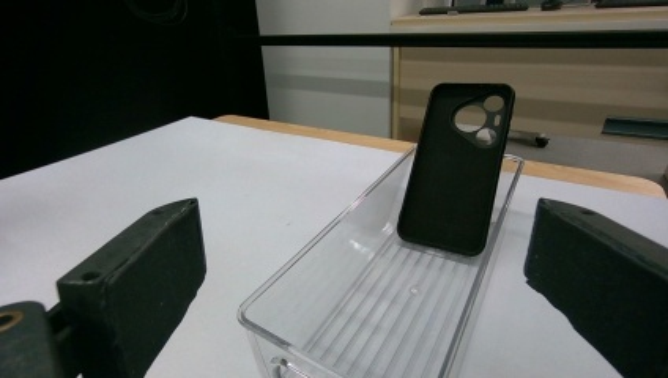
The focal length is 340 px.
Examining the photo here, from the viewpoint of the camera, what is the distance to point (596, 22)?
1.07 m

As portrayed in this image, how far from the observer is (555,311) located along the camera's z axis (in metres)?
0.24

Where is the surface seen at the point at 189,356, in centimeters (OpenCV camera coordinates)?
(-9.6, 11.3, 22.8)

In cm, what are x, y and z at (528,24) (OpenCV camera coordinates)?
(68.4, -57.4, 118.7)

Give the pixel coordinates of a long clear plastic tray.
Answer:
(315, 303)

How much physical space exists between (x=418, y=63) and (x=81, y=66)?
4.252ft

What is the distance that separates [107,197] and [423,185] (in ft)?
1.30

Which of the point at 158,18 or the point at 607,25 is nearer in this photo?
the point at 607,25

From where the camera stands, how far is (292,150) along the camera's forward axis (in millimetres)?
544

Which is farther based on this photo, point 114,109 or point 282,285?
point 114,109

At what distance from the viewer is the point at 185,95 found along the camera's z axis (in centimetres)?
156.1

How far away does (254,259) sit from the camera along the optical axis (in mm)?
315

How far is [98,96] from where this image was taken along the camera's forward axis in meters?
1.27

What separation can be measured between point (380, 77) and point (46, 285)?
58.07 inches

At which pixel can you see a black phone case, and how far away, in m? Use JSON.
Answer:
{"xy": [457, 169], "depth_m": 0.319}

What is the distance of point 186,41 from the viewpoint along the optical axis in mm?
1511

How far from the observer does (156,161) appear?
53.9cm

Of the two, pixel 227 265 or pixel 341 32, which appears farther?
pixel 341 32

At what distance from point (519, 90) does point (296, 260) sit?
1399 mm
